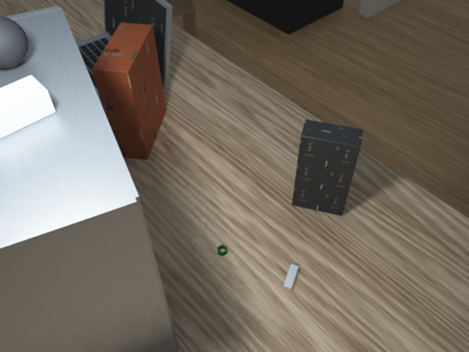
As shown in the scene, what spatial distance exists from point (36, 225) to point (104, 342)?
0.22 m

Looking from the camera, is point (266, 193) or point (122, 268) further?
point (266, 193)

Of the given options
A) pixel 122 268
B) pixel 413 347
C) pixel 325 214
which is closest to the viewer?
pixel 122 268

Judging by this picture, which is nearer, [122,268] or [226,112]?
[122,268]

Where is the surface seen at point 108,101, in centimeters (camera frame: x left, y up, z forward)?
(22.4, 13.2, 79.9)

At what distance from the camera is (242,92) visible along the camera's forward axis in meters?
1.04

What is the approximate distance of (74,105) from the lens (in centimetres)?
47.4

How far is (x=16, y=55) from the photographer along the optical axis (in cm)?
49.9

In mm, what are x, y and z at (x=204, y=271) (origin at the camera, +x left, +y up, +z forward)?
(48, -154, 728)

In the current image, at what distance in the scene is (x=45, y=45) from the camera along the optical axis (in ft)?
1.82

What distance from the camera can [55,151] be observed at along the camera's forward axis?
429 millimetres

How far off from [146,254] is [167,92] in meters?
0.67

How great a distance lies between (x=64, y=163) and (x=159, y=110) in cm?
54.3

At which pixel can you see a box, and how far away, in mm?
[325, 166], 722 mm

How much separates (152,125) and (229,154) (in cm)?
16.5

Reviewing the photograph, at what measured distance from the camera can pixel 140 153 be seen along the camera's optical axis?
0.89 metres

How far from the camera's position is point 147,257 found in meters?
0.45

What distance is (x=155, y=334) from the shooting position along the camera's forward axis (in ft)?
1.86
